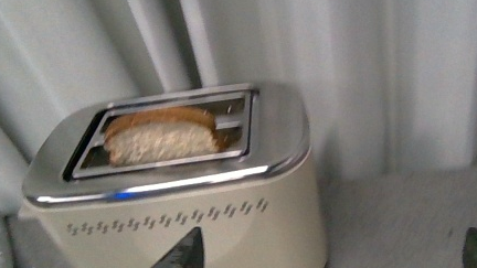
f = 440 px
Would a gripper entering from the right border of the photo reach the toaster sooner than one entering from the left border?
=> No.
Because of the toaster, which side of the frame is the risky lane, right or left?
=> Left.
